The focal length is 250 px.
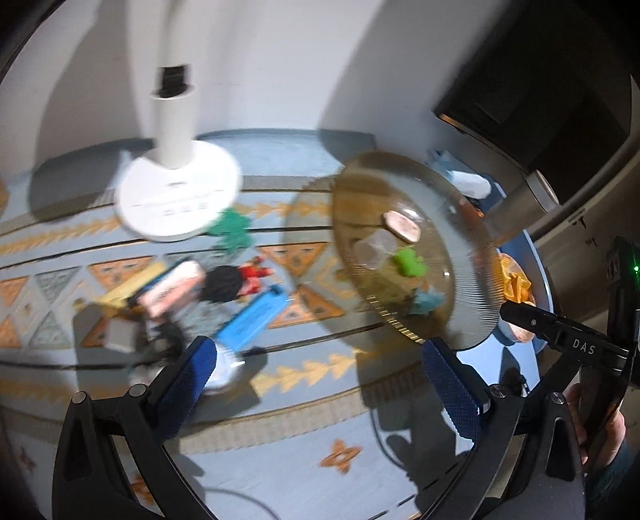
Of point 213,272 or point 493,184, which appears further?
point 493,184

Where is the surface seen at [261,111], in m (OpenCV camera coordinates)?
(-0.080, -0.221, 0.294)

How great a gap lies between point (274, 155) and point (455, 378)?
0.347 metres

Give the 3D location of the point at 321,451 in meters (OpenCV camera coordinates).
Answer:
(0.004, 0.177, 0.188)

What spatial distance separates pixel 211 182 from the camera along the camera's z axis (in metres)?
0.258

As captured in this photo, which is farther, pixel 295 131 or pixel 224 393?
pixel 295 131

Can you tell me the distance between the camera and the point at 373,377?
0.239 m

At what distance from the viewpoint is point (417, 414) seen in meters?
0.232

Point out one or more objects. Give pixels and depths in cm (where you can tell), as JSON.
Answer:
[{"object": "blue box", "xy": [256, 320], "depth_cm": 21.6}, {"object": "clear plastic cup", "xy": [376, 250]}, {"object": "blue toy", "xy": [428, 300], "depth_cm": 28.3}, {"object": "ribbed amber glass plate", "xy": [472, 280]}, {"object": "green toy", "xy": [408, 260], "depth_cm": 30.7}, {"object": "green star", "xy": [234, 230], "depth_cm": 24.6}]

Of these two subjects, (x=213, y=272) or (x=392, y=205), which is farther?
(x=392, y=205)

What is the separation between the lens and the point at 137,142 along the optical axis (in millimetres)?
256

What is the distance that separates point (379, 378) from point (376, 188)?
0.257 metres

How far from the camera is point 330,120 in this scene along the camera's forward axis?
337 millimetres

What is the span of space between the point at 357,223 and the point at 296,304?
139mm

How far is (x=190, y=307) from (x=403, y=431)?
261mm

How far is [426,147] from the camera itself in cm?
42.5

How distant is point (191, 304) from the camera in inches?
8.37

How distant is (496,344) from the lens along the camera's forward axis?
0.326 m
